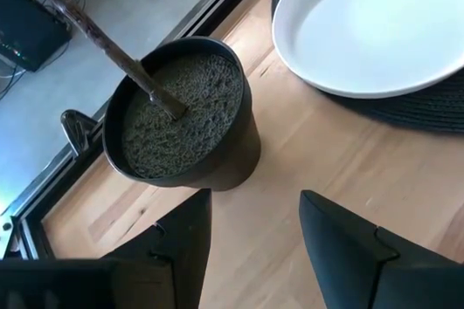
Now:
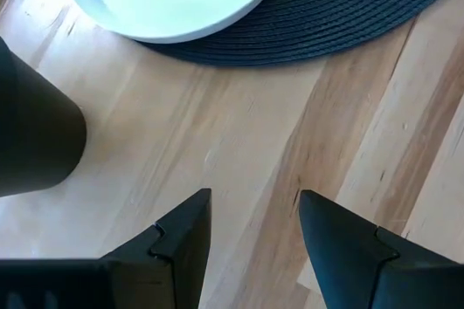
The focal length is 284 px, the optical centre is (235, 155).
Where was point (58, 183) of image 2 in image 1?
[228, 190]
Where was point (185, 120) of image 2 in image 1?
[352, 165]
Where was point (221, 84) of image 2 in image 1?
[394, 140]
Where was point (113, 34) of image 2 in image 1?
[298, 80]
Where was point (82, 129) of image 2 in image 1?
[258, 149]
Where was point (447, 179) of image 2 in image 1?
out of view
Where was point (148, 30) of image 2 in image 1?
[336, 84]
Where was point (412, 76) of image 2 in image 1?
out of view
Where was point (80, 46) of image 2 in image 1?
[269, 86]
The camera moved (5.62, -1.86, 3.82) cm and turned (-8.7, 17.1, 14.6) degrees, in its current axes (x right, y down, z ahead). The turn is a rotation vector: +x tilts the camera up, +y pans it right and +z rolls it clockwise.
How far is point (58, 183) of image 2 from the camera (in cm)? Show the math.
In image 1: (228, 190)
Lens distortion: small
Without the rotation = (228, 190) rotated by (8.7, -17.1, -14.6) degrees = (145, 159)
Shift in x = 145 - 58 = 87 px
Pixels from centre = 145 - 235 = -90 px
Depth = (focal length × move right - pixels from centre × move ahead) / shift = (284 × 5.62 - (-90) × 3.82) / 87 = (1596.08 - (-343.8)) / 87 = 1939.88 / 87 = 22.3 cm
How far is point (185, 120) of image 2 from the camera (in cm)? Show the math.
In image 1: (352, 165)
Lens distortion: small
Without the rotation = (352, 165) rotated by (8.7, -17.1, -14.6) degrees = (256, 105)
Shift in x = 256 - 185 = 71 px
Pixels from centre = 256 - 235 = 21 px
Depth = (focal length × move right - pixels from centre × move ahead) / shift = (284 × 5.62 - 21 × 3.82) / 71 = (1596.08 - 80.22) / 71 = 1515.86 / 71 = 21.4 cm
